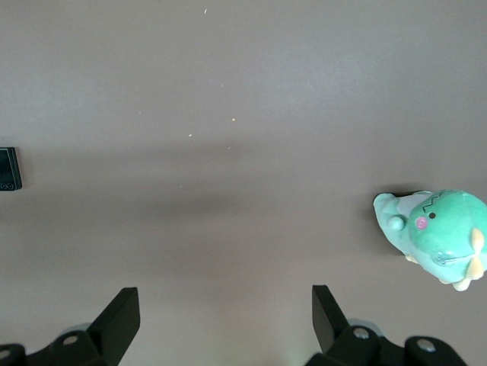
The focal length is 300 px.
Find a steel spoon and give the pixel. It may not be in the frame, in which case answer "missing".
missing

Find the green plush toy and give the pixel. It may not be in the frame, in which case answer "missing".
<437, 232>

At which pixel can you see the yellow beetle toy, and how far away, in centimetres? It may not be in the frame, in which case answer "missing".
missing

